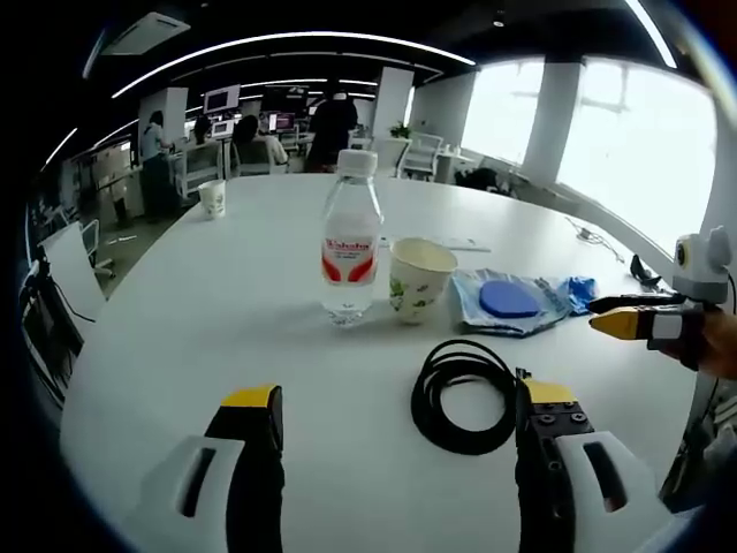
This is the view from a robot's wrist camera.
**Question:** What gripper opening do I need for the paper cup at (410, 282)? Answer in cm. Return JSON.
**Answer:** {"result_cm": 5.8}

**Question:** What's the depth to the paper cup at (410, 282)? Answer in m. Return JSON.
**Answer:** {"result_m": 0.243}

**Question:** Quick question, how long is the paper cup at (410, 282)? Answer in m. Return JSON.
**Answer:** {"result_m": 0.094}

